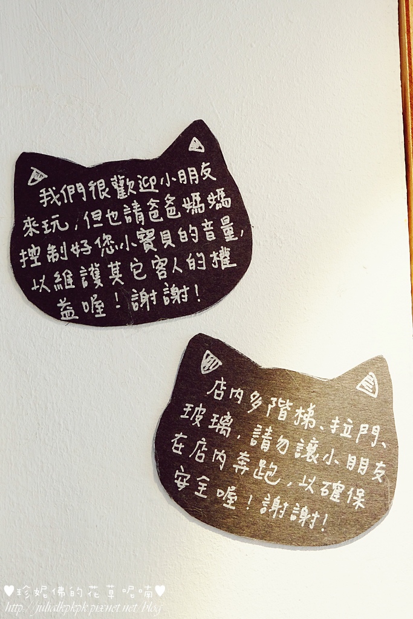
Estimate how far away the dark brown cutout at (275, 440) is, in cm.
75.1
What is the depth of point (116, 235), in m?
0.768
